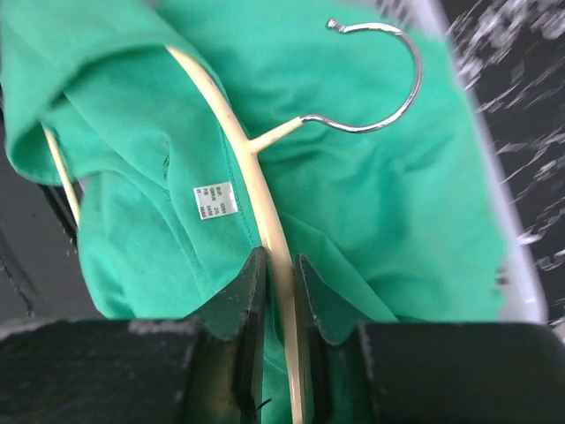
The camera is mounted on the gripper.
By my estimate, the spot at pixel column 387, row 98 is 19.9 cm from the camera.
In camera coordinates, the spot at pixel column 398, row 158 has a depth of 19.9 cm.
The range from the camera to the spot at pixel column 203, row 140 is 16.5 cm.
Measured point to point, the spot at pixel column 203, row 140 and the spot at pixel column 448, row 159 are 13.7 cm apart.
The spot at pixel column 172, row 93 is at a depth of 17.8 cm.
